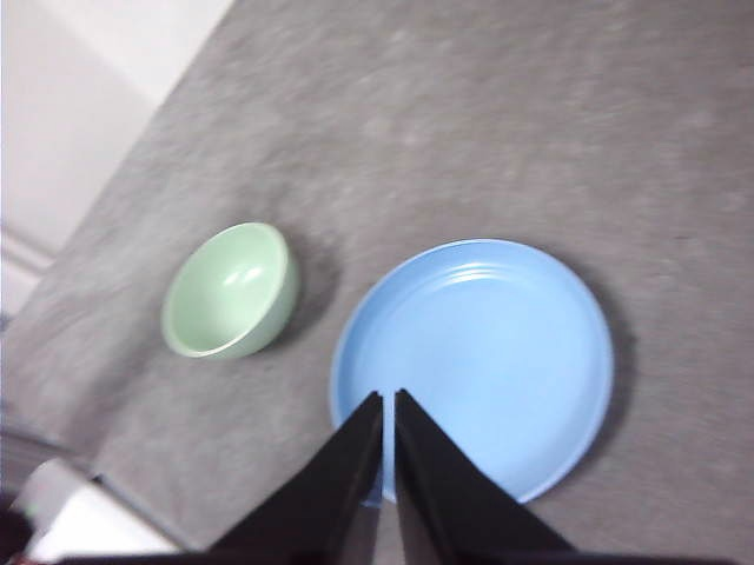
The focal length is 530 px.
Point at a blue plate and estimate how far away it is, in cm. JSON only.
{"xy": [483, 326], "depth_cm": 39.4}
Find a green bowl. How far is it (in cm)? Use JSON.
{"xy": [229, 303], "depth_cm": 53.9}
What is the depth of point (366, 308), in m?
0.41
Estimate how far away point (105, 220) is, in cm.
74.4
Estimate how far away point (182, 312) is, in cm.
52.2
